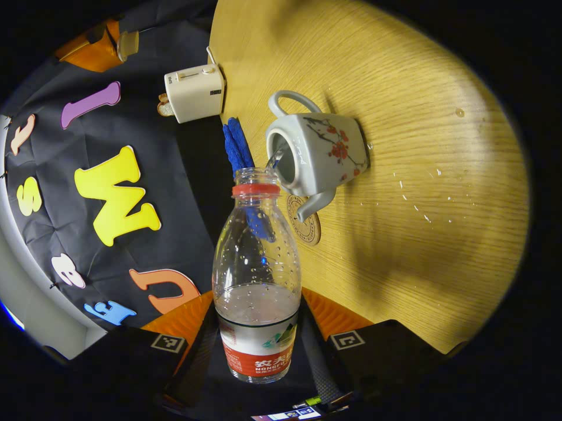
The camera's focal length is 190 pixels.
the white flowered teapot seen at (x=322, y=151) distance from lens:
9.7 centimeters
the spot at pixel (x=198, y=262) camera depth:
58.2 centimeters
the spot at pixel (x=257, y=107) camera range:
27.1 centimeters
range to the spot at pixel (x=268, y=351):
8.6 centimeters
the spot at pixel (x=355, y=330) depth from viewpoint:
6.8 centimeters
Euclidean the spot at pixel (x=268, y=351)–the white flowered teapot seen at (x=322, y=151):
14.0 centimeters
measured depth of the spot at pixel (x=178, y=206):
53.0 centimeters
